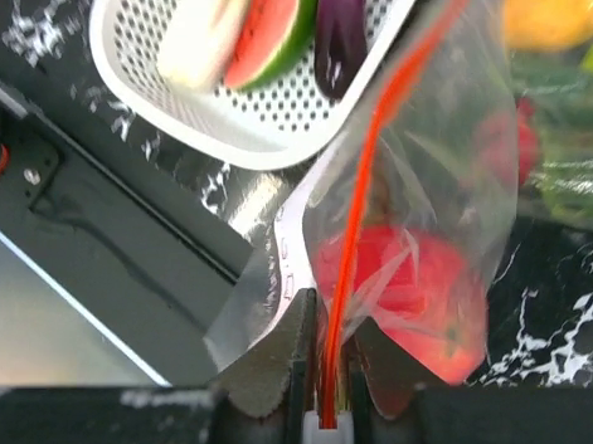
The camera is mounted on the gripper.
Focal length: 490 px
Prompt: How far back from the lens is the spot at pixel column 30, row 235? Reply in plain English.
Response: Depth: 0.541 meters.

Prompt: How far back from the lens is the spot at pixel column 360, row 356? Reply in plain English.
Response: Depth: 0.091 meters.

Prompt: How far back from the lens is the spot at pixel column 325, row 136? Reply in plain English.
Response: Depth: 0.373 meters.

Prompt: How far back from the lens is the spot at pixel column 67, row 273? Reply in plain English.
Response: Depth: 0.529 meters.

